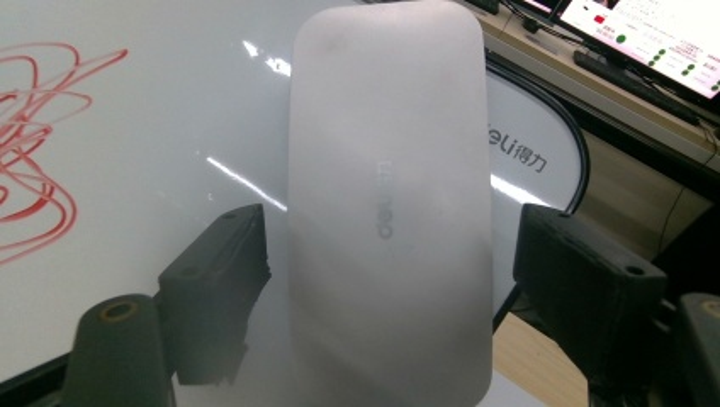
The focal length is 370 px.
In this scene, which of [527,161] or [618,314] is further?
[527,161]

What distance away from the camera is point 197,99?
0.154 metres

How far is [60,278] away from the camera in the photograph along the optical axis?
0.504 feet

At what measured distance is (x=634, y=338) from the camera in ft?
0.216

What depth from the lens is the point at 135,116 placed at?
15.5cm

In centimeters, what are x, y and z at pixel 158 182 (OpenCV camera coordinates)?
(-8.3, -0.9, 15.3)

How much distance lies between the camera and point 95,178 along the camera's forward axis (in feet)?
0.508

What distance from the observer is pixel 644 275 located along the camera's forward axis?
64 mm

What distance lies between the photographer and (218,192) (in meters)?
0.150

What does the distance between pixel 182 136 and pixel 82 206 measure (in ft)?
0.171

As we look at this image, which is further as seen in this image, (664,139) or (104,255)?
(664,139)

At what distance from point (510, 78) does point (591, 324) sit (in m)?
0.095

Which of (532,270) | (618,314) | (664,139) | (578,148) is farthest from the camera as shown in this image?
(664,139)

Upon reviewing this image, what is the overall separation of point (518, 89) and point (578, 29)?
59.57 inches

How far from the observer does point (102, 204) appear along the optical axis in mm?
154

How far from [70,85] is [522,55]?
4.317 ft

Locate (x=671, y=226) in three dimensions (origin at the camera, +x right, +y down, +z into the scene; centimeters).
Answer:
(107.1, 8.0, 125.6)
